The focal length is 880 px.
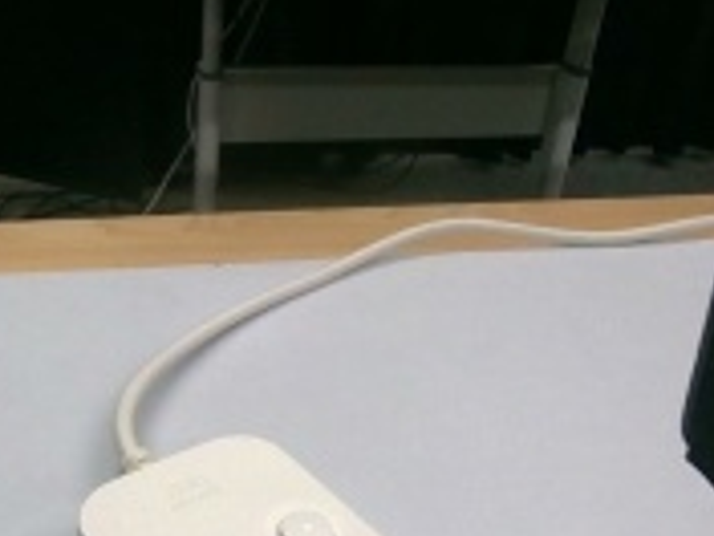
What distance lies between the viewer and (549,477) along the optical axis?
12.80 inches

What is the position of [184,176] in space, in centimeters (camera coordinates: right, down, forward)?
(-40.1, -21.1, 201.4)

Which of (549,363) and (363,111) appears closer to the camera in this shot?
(549,363)

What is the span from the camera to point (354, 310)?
420 millimetres

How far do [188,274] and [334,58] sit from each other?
1.77 meters

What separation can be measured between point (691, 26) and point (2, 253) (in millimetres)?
2453

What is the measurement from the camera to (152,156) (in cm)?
200.8

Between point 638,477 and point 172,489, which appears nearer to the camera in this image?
point 172,489

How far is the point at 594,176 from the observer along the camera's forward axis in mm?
2569

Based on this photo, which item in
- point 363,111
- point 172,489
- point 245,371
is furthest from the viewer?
point 363,111

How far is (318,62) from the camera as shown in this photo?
2125 millimetres

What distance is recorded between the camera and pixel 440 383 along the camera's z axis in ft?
1.22

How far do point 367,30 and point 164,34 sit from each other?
500 millimetres

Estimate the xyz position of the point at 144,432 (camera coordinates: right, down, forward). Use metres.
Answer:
(-0.079, 0.061, 0.315)

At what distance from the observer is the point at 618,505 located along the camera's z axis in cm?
31.5

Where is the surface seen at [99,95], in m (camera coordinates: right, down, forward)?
(-0.555, -0.372, 1.857)

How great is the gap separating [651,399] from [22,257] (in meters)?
0.32

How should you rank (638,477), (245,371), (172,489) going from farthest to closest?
(245,371) → (638,477) → (172,489)

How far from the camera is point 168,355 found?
1.115ft

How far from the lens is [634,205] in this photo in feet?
1.98

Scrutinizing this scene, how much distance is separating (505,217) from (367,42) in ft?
5.45

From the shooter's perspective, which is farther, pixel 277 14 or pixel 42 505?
pixel 277 14

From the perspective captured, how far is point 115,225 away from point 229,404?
0.20 meters
